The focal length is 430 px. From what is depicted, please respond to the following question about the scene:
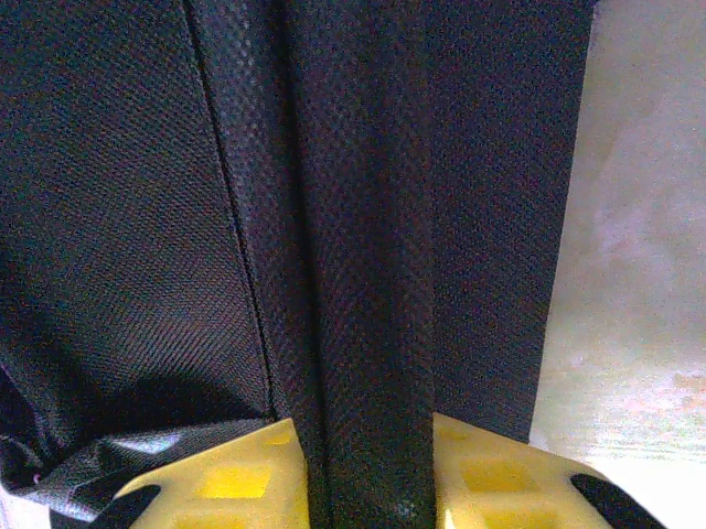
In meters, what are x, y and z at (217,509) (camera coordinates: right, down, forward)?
(-0.019, 0.034, 0.059)

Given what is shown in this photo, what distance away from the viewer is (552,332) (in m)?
0.116

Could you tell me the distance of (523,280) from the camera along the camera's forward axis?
114 millimetres

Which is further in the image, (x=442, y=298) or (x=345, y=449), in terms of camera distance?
(x=442, y=298)

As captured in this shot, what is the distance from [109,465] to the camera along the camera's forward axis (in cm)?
14.7

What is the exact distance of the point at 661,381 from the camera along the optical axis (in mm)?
102

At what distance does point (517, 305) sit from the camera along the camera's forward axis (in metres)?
0.115

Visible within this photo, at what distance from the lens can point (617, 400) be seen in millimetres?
109

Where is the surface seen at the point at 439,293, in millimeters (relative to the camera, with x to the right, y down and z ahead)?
(22, 7, 113)

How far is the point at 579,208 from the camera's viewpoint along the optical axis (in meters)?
0.106

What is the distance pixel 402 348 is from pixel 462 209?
57 mm

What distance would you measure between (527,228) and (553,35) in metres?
0.046

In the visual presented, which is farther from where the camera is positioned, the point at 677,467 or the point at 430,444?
the point at 677,467

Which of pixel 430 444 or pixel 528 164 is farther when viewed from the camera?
pixel 528 164

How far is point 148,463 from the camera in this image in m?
0.143

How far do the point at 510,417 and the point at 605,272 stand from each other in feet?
0.158

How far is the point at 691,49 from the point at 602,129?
0.068 ft
